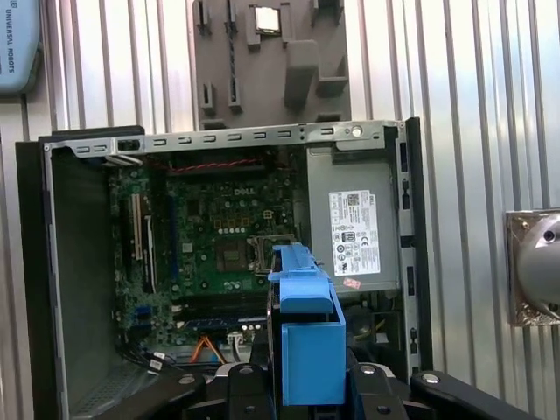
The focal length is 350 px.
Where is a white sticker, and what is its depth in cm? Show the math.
Location: (353, 207)
Opposite edges: (351, 190), (357, 273)
Span in pixels = sqrt((357 - 351)^2 + (273 - 190)^2) = 83 px
True span: about 7.7 cm
Depth = focal length * true span / span in pixels = 350 * 7.7 / 83 = 32.5 cm
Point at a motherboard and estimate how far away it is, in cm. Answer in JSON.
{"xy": [197, 227], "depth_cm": 46.2}
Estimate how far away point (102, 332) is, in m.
0.420
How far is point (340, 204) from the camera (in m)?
0.321
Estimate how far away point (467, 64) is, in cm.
48.1
